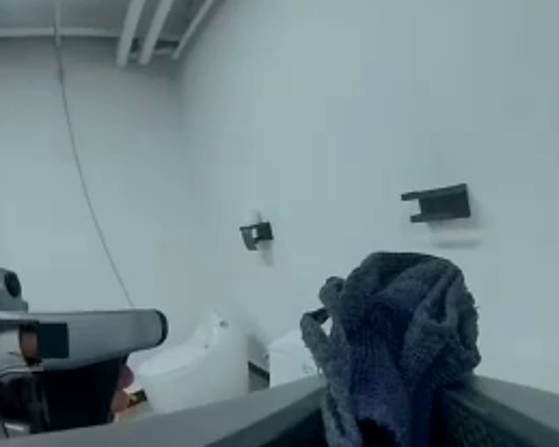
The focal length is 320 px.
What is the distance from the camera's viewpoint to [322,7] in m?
1.11

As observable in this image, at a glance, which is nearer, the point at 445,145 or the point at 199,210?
the point at 445,145

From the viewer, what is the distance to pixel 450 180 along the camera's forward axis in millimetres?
800

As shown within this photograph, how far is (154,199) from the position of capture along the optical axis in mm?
2581

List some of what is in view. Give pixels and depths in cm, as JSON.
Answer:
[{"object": "cloth", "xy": [396, 344], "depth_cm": 8.7}]

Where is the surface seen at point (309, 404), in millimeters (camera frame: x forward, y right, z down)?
(85, 6, 50)

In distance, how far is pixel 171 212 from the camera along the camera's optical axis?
2.62 metres

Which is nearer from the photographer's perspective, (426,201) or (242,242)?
(426,201)

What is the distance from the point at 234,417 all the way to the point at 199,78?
246.6 centimetres

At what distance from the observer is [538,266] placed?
620mm

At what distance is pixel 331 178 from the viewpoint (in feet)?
4.05

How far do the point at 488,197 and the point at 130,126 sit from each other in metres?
2.58

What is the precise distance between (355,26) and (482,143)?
0.62 meters

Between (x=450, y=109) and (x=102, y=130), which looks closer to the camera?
(x=450, y=109)

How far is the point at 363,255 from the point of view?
116.7 centimetres

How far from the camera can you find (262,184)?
5.575 ft

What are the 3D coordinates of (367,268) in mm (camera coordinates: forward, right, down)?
(100, 27, 15)

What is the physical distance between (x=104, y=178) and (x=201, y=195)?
734 mm
